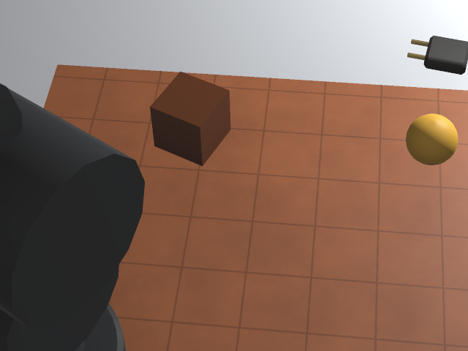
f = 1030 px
Q: Who's farther from the camera here, the block located at (191, 118) or the point at (66, 224)?
A: The block located at (191, 118).
Q: How far is the charger located at (443, 54) from me, looking through this camera?
A: 0.936 metres.
Q: Say the depth of the ball located at (431, 139).
A: 0.835 metres.
Q: What's the range from the camera to the point at (278, 341)?
A: 0.756 metres.
Q: What's the range from the camera to the point at (181, 151)?
A: 0.870 metres.
Q: The point at (48, 231) and the point at (300, 248): how much farther off is the second one?
A: 0.325 metres.
Q: Where along the depth axis is the point at (318, 55), counting from the camera?
A: 0.959 metres.
